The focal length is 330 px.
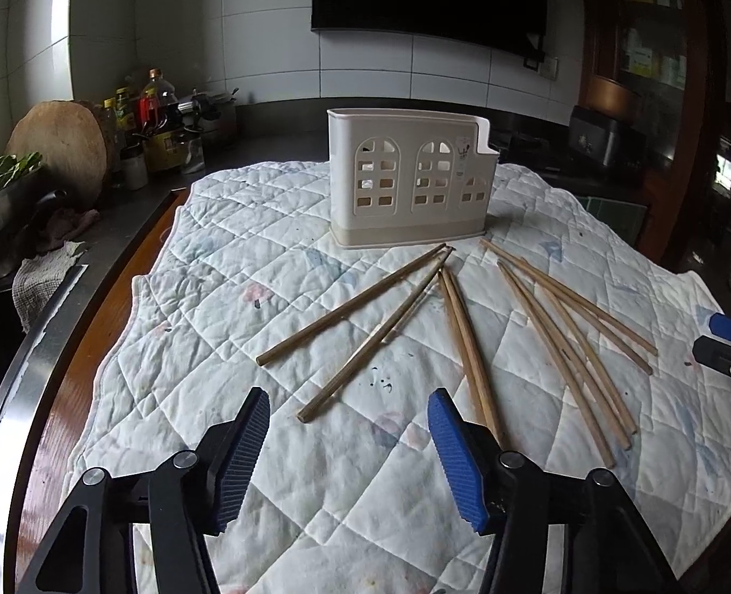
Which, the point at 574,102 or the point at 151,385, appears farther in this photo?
the point at 574,102

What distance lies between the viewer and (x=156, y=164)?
0.662 meters

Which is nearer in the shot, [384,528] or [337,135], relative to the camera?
[384,528]

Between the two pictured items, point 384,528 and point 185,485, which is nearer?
point 185,485

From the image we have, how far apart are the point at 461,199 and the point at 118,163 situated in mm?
774

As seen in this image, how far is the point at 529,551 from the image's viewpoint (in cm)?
4.3

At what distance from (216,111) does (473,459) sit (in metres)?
0.964

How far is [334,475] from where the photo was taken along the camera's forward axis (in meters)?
0.166

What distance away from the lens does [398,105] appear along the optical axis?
1.058m

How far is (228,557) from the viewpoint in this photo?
12.0 cm

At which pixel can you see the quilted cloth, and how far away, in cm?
[249, 264], 33.0 cm

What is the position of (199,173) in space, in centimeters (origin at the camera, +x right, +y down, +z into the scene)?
(-39.6, -30.3, 68.8)

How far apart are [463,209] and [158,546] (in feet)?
1.279

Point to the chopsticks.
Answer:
(459, 334)

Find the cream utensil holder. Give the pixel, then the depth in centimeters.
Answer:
[408, 178], 32.0 centimeters

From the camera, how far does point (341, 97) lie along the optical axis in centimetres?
100.7

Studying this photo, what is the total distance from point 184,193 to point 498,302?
0.568 metres

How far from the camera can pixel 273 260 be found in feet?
1.112

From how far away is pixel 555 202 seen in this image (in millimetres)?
534

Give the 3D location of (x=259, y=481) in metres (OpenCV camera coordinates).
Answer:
(-0.059, 0.104, 0.159)
